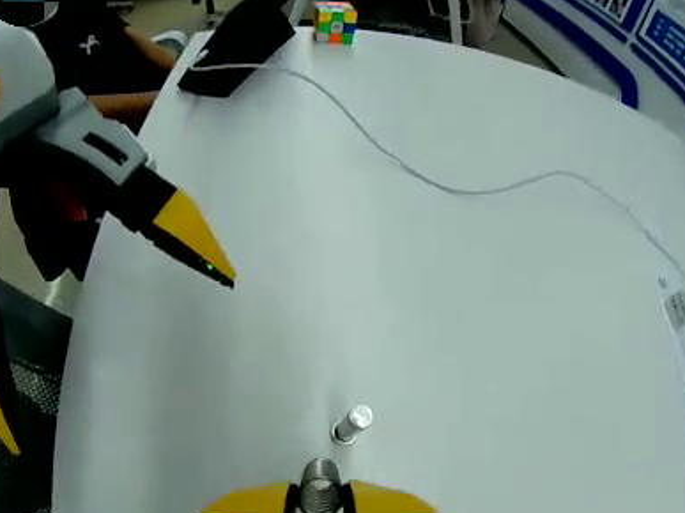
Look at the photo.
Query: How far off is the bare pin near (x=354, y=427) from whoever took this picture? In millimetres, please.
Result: Approximately 162 millimeters
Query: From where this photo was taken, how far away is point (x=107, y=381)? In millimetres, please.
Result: Approximately 204 millimeters
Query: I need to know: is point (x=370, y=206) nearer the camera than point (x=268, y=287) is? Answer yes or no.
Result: No
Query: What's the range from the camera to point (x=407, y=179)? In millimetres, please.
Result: Approximately 338 millimeters
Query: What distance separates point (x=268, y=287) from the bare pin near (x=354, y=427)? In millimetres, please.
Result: Approximately 127 millimeters
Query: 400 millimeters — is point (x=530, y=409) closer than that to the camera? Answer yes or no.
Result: Yes
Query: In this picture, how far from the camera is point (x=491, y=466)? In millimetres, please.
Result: Approximately 203 millimeters
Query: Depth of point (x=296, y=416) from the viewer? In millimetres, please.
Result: Approximately 210 millimeters
